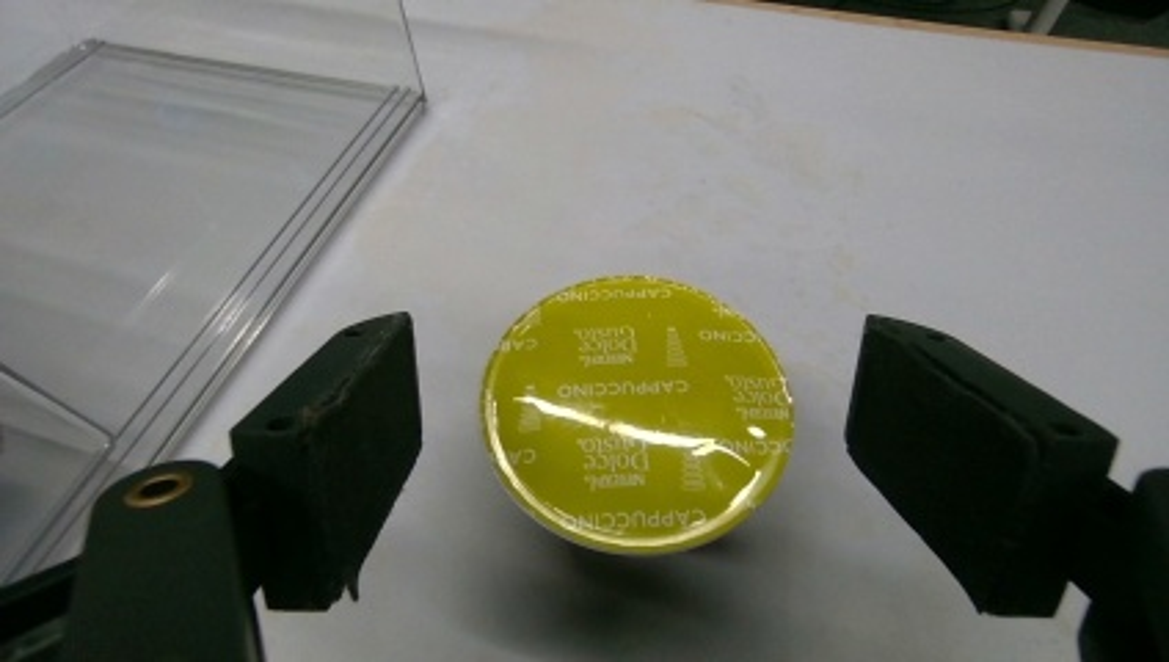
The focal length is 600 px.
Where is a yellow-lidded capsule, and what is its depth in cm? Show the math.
Location: (638, 412)
Edge pixels: (483, 415), (792, 415)
Size in pixels = 792 - 483 = 309 px
True size ≈ 5.2 cm
Distance = focal length · true size / size in pixels = 600 · 5.2 / 309 = 10.1 cm
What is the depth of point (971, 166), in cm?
19.4
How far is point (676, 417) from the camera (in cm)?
10.0
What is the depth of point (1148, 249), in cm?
17.3
